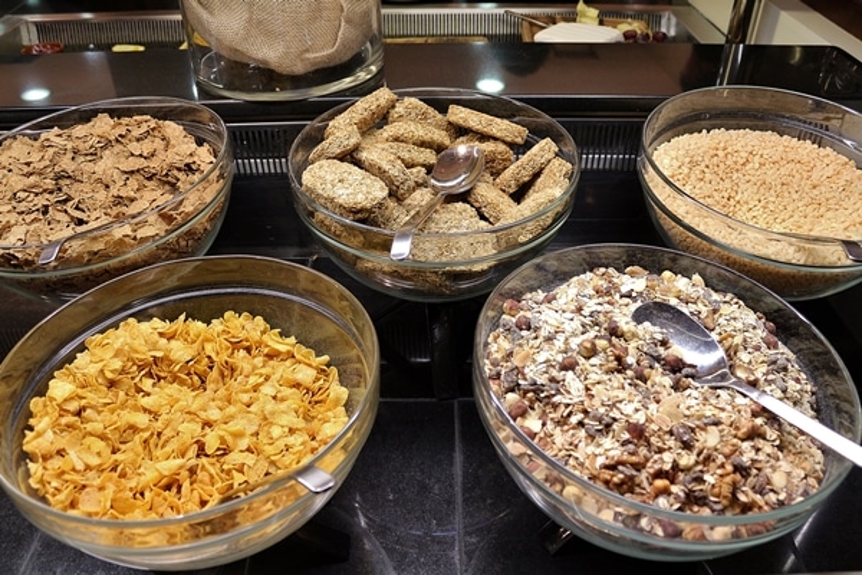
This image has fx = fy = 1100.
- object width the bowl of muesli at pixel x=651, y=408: 26.4 cm
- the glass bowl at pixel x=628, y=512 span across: 24.6 cm
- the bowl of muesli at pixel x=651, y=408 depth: 72.8 cm
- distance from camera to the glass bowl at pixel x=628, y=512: 66.6 cm
